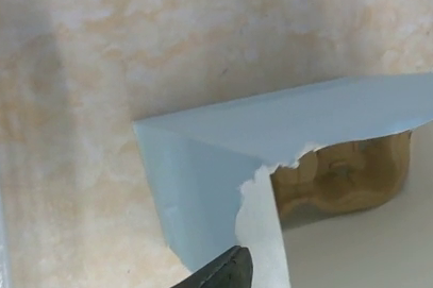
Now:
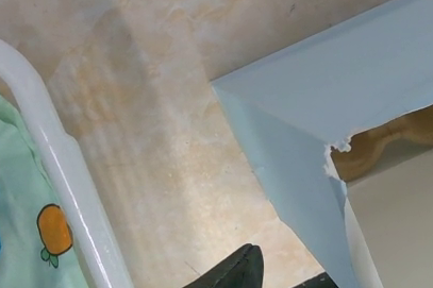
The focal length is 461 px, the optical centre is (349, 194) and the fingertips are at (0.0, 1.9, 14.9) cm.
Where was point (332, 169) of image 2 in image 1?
[268, 189]
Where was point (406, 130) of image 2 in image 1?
[313, 195]
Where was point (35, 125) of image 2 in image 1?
out of view
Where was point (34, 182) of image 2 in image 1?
out of view
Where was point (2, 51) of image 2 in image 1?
out of view
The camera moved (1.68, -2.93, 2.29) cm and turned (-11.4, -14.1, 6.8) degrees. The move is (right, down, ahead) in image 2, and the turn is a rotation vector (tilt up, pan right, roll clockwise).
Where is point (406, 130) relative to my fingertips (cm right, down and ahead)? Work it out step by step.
Match in image 1: (313, 195)
Lens distortion: small
Without the rotation = (313, 195) rotated by (11.4, 14.1, -6.8) degrees = (423, 99)
Parallax in y = 99 - 130 = -31 px
Pixels from centre = 99 - 194 = -95 px
Depth = (focal length · move down - pixels from centre · move ahead) / parallax = (461 · (-2.93) - (-95) · 2.29) / (-31) = (-1350.73 - (-217.55)) / (-31) = -1133.18 / (-31) = 36.6 cm
Right of the camera = (x - centre x) · depth / focal length = (406 - 349) · 36.6 / 461 = 4.5 cm
Down from the camera = (y - centre y) · depth / focal length = (130 - 194) · 36.6 / 461 = -5.1 cm
From the fingertips = (right, down, depth) - fingertips = (4.5, -5.1, 36.6) - (0.0, 1.9, 14.9) = (4.5, -7.0, 21.7) cm
Is that point where the fingertips would close? no
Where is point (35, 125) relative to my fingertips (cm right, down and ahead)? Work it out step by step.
Match in image 1: out of view, so can't triangulate
Depth ≈ 22.6 cm
Right of the camera ≈ -15.6 cm
Down from the camera ≈ -3.4 cm
From the fingertips = (right, down, depth) - fingertips = (-15.6, -3.4, 22.6) - (0.0, 1.9, 14.9) = (-15.6, -5.3, 7.7) cm
Is that point where the fingertips would close? no
